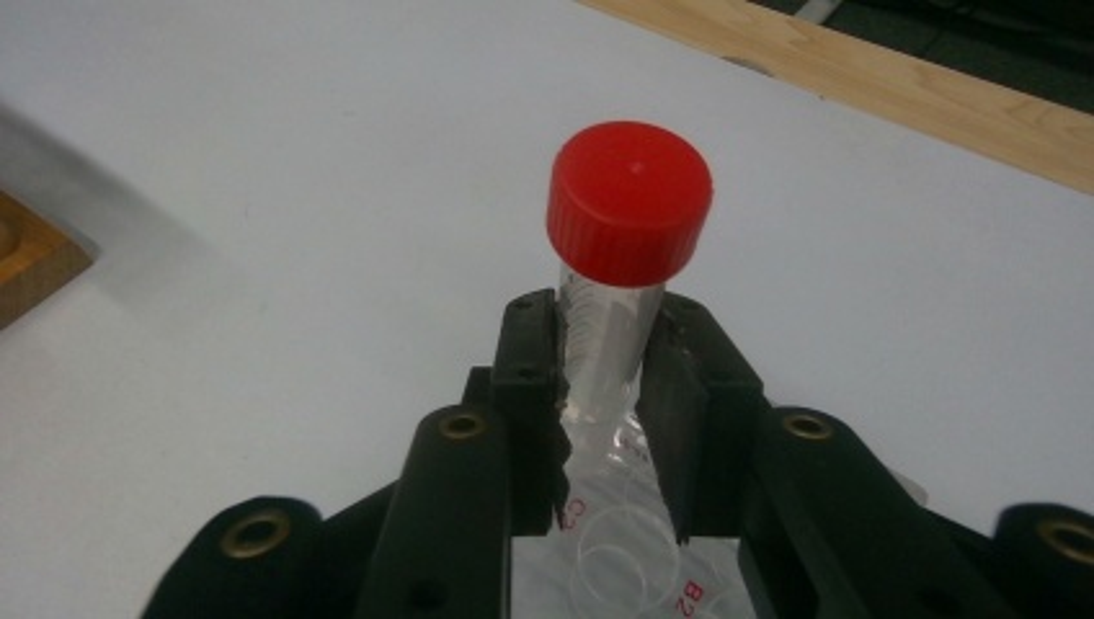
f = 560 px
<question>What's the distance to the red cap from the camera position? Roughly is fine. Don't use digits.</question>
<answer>six centimetres</answer>
